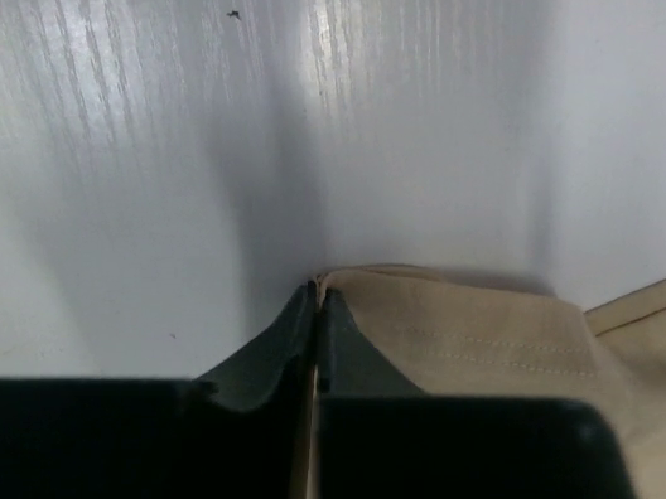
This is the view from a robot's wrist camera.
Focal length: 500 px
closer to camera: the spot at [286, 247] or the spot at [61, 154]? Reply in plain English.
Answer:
Going with the spot at [61, 154].
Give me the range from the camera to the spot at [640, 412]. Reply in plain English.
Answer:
That's 7 inches.
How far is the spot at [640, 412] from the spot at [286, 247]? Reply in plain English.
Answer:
Best guess: 6 inches.
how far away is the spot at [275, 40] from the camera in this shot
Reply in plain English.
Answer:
I'd estimate 5 inches.
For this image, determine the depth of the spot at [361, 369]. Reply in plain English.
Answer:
About 3 inches from the camera.
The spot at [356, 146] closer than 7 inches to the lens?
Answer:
yes
